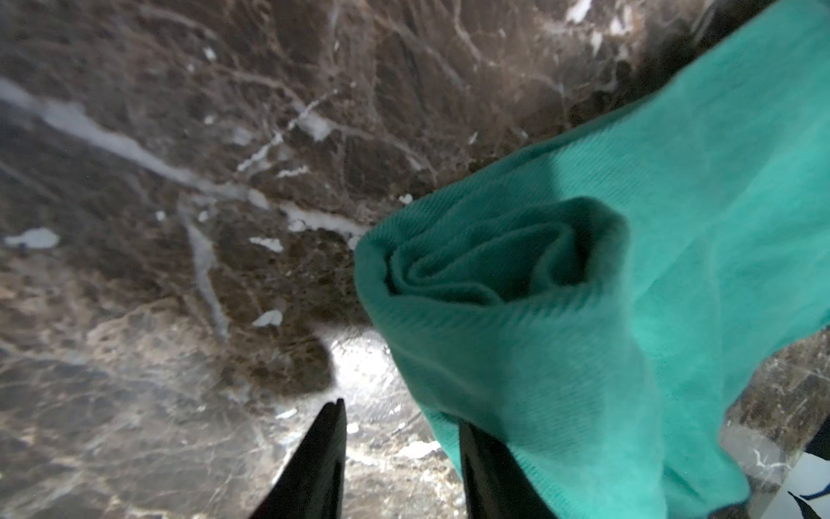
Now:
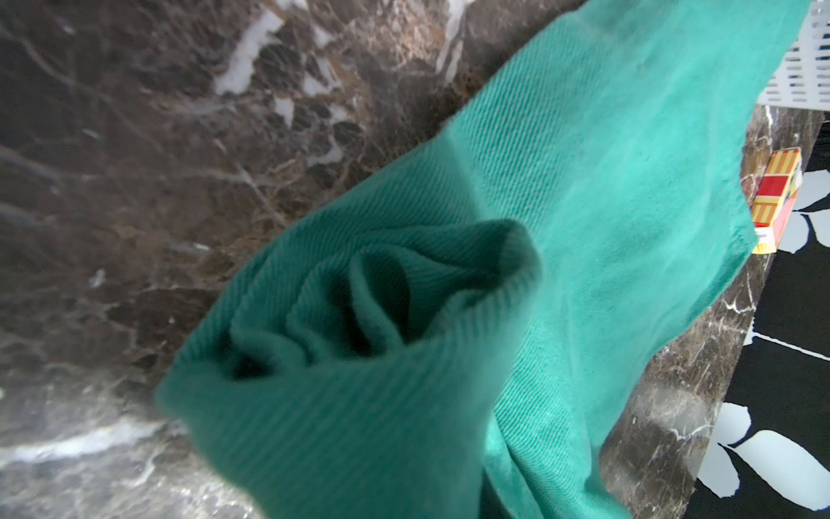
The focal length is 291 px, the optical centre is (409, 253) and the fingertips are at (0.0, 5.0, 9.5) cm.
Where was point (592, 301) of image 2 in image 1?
[736, 279]
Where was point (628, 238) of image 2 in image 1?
[785, 224]
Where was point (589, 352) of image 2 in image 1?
[725, 327]
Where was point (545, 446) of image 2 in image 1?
[688, 397]
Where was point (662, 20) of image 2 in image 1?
out of view
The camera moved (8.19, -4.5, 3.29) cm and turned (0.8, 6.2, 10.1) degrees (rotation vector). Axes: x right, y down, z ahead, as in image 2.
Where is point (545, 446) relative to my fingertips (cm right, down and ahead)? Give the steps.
In image 1: (688, 397)
Lens distortion: small
Corrected for the turn = (688, 397) rotated by (-0.8, -6.2, -10.1) degrees = (653, 344)
Shift in x = 653 - 545 = 108 px
Pixels from centre = 653 - 409 = 244 px
Depth = (focal length * move right - pixels from centre * move ahead) / shift = (291 * 8.19 - 244 * 3.29) / 108 = (2383.29 - 802.76) / 108 = 1580.53 / 108 = 14.6 cm
Right of the camera ~ 6.9 cm
Down from the camera ~ 9.1 cm
From the fingertips = (right, down, depth) - fingertips = (6.9, 9.1, 14.6) - (0.0, 5.0, 9.5) = (6.9, 4.1, 5.1) cm
Between the fingers? no
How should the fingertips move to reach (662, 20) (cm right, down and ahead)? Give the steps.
In image 1: out of view, so can't triangulate
Depth by eye ~ 13.2 cm
Right of the camera ~ 11.6 cm
Down from the camera ~ -9.9 cm
From the fingertips = (right, down, depth) - fingertips = (11.6, -9.9, 13.2) - (0.0, 5.0, 9.5) = (11.6, -14.9, 3.7) cm
Between the fingers? no
